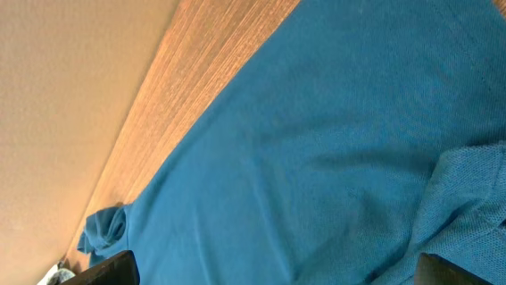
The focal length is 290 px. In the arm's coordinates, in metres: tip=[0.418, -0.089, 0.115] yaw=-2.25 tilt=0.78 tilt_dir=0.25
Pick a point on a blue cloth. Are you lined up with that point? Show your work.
Blue cloth: at (373, 152)
Where the gripper would land if lowered vertically: (398, 214)
Offset right in the picture: about -0.018 m
Offset up in the picture: about 0.041 m
Picture right, in the arm's axes = (cos(yaw), sin(yaw)) = (cos(-2.25), sin(-2.25)) = (-0.628, -0.778)
Picture up, in the arm's axes = (-sin(yaw), cos(yaw)) = (0.778, -0.628)
Move = offset right * picture right + offset up * picture up = -0.018 * (-0.628, -0.778) + 0.041 * (0.778, -0.628) = (0.043, -0.012) m
Goal = tip + move = (0.418, -0.089) + (0.043, -0.012) = (0.461, -0.101) m
Length of the move = sqrt(0.043^2 + (-0.012)^2) = 0.045 m
Lined up (within 0.02 m)? 0.045 >= 0.02, so no
